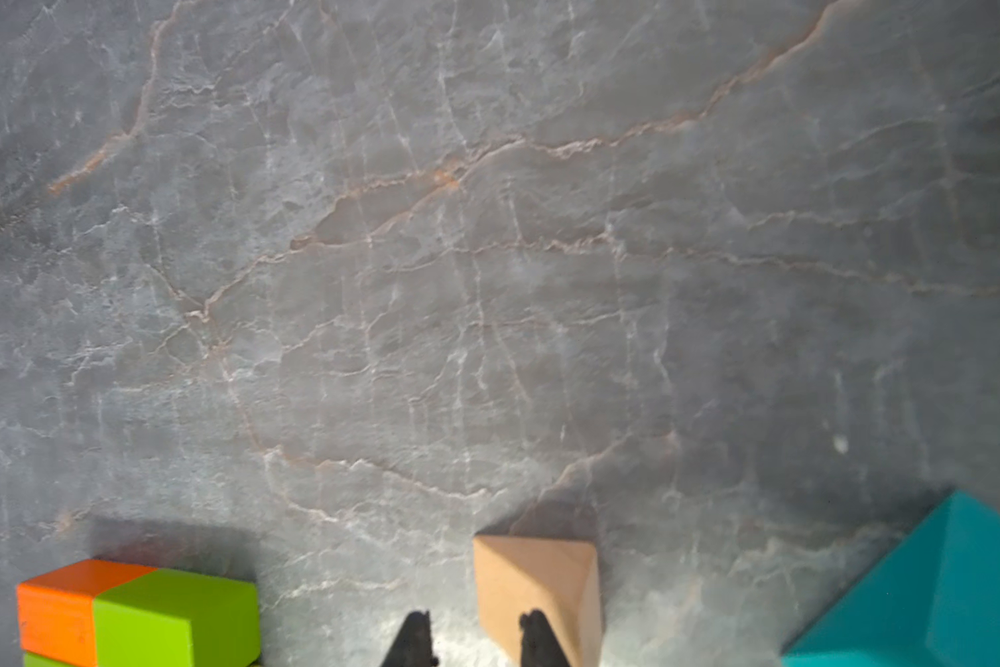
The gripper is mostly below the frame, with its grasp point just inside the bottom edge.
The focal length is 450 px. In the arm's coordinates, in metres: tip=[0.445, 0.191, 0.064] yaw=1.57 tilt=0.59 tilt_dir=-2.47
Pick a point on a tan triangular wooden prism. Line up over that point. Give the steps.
Tan triangular wooden prism: at (530, 573)
Spot straight below the gripper: (518, 576)
Gap right in the image ≈ 0.004 m
Gap up in the image ≈ 0.001 m
Image right, in the arm's axes = (cos(yaw), sin(yaw)) = (cos(1.57), sin(1.57)) = (0.001, 1.000)
Image up, in the arm's axes = (-sin(yaw), cos(yaw)) = (-1.000, 0.001)
Move = gap right · image right + gap up · image up = 0.004 · (0.001, 1.000) + 0.001 · (-1.000, 0.001) = (-0.001, 0.004) m
Goal = tip + move = (0.445, 0.191) + (-0.001, 0.004) = (0.444, 0.195) m
Length of the move = √((-0.001)² + 0.004²) = 0.004 m
Lined up before the move (within 0.02 m)? 0.004 < 0.02, so yes
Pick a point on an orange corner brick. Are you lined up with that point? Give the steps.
Orange corner brick: at (53, 598)
Spot straight below the gripper: (518, 576)
Gap right in the image ≈ -0.211 m
Gap up in the image ≈ -0.040 m
Image right, in the arm's axes = (cos(yaw), sin(yaw)) = (cos(1.57), sin(1.57)) = (0.001, 1.000)
Image up, in the arm's axes = (-sin(yaw), cos(yaw)) = (-1.000, 0.001)
Move = gap right · image right + gap up · image up = -0.211 · (0.001, 1.000) + (-0.040) · (-1.000, 0.001) = (0.040, -0.211) m
Goal = tip + move = (0.445, 0.191) + (0.040, -0.211) = (0.485, -0.020) m
Length of the move = √(0.040² + (-0.211)²) = 0.215 m
Lined up (within 0.02 m)? 0.215 ≥ 0.02, so no
